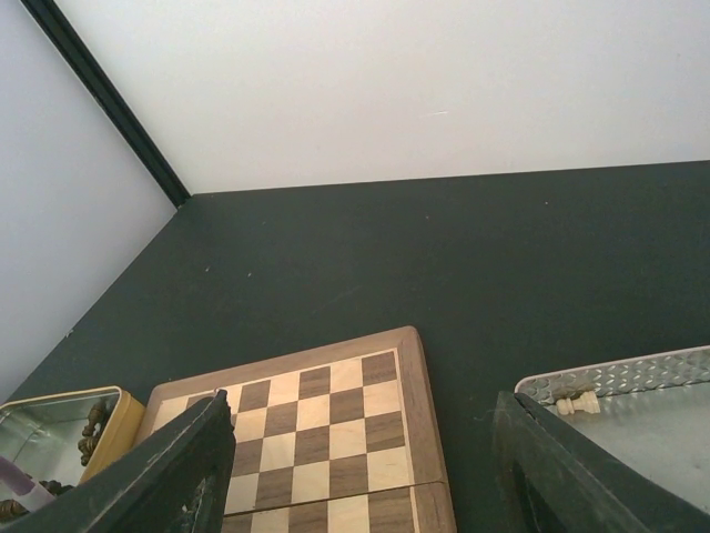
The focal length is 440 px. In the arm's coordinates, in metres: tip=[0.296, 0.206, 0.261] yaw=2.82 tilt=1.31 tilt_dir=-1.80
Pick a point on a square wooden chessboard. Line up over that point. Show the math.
Square wooden chessboard: pixel (336, 433)
Spot straight below the gripper: below the image
Offset right in the image ≈ -0.096 m
Offset up in the image ≈ 0.124 m
Image right, in the arm's axes = (cos(yaw), sin(yaw)) = (cos(2.82), sin(2.82)) = (-0.949, 0.316)
Image up, in the arm's axes = (-sin(yaw), cos(yaw)) = (-0.316, -0.949)
Move = offset right · image right + offset up · image up = -0.096 · (-0.949, 0.316) + 0.124 · (-0.316, -0.949) = (0.052, -0.148) m
Goal = tip + move = (0.296, 0.206) + (0.052, -0.148) = (0.348, 0.058) m
Distance to move = √(0.052² + (-0.148)²) = 0.157 m
Already lined up (within 0.02 m)? 0.157 ≥ 0.02, so no
